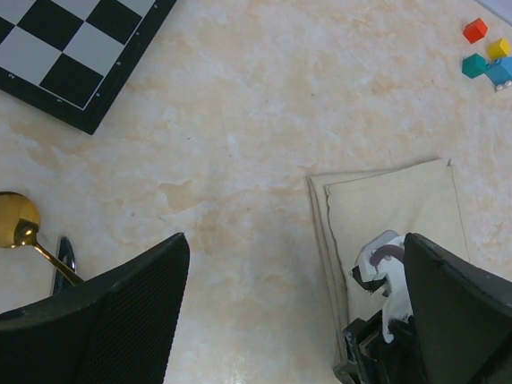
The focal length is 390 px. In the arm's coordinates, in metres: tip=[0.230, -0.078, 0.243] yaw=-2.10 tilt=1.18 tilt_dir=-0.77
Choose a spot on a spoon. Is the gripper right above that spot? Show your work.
Spoon: pixel (4, 215)
Where the gripper would land: (166, 269)
Gap right in the picture ≈ -0.125 m
Gap up in the picture ≈ 0.036 m
Picture right, in the arm's axes = (cos(yaw), sin(yaw)) = (cos(-2.10), sin(-2.10)) = (-0.505, -0.863)
Picture up, in the arm's axes = (-sin(yaw), cos(yaw)) = (0.863, -0.505)
Move = gap right × picture right + gap up × picture up = -0.125 × (-0.505, -0.863) + 0.036 × (0.863, -0.505) = (0.094, 0.090) m
New position = tip + move = (0.230, -0.078) + (0.094, 0.090) = (0.324, 0.012) m
Length of the move = √(0.094² + 0.090²) = 0.130 m
Lined up (within 0.02 m)? 0.130 ≥ 0.02, so no
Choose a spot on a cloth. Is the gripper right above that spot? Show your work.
Cloth: pixel (370, 202)
Where the gripper would land: (166, 269)
Gap right in the picture ≈ 0.234 m
Gap up in the picture ≈ 0.087 m
Picture right, in the arm's axes = (cos(yaw), sin(yaw)) = (cos(-2.10), sin(-2.10)) = (-0.505, -0.863)
Picture up, in the arm's axes = (-sin(yaw), cos(yaw)) = (0.863, -0.505)
Move = gap right × picture right + gap up × picture up = 0.234 × (-0.505, -0.863) + 0.087 × (0.863, -0.505) = (-0.043, -0.246) m
New position = tip + move = (0.230, -0.078) + (-0.043, -0.246) = (0.187, -0.324) m
Length of the move = √((-0.043)² + (-0.246)²) = 0.250 m
Lined up (within 0.02 m)? 0.250 ≥ 0.02, so no
